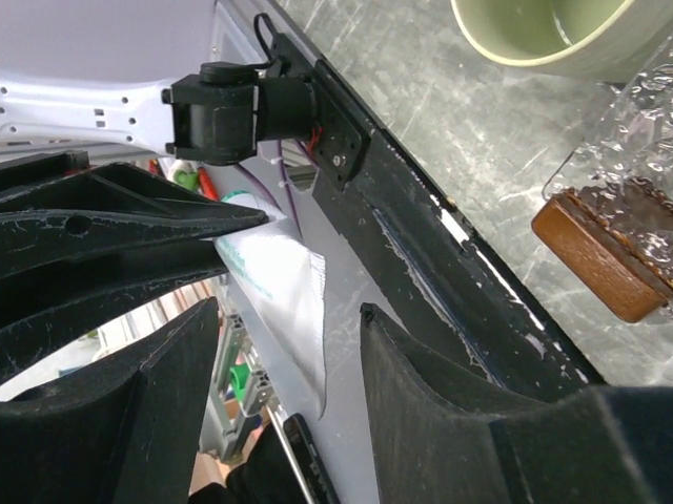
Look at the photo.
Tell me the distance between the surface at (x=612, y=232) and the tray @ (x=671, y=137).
4.1 cm.
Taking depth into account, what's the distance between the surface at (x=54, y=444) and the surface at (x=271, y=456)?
85.2 cm.
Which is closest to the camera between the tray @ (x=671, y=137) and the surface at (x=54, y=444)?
The surface at (x=54, y=444).
